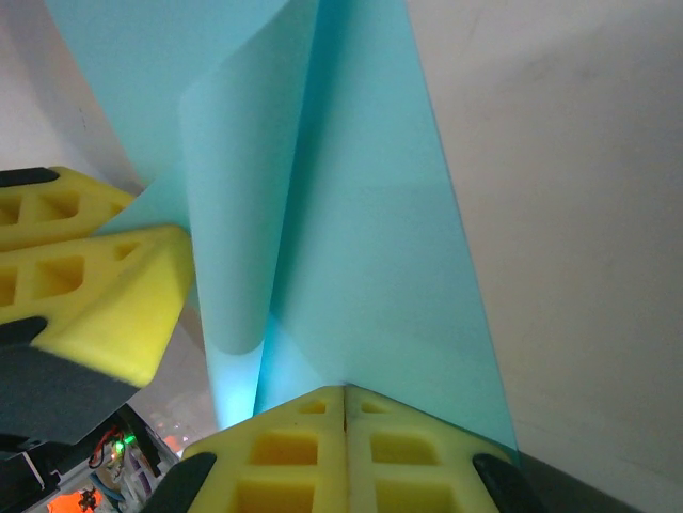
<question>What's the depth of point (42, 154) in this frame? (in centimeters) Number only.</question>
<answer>19.8</answer>
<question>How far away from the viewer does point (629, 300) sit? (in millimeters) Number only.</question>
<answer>45</answer>
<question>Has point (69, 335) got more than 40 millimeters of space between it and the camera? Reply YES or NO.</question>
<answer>YES</answer>
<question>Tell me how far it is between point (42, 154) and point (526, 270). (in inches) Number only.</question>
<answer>8.9</answer>
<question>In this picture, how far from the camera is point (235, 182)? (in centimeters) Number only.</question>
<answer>6.9</answer>
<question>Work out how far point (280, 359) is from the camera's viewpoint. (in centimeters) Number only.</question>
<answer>11.1</answer>
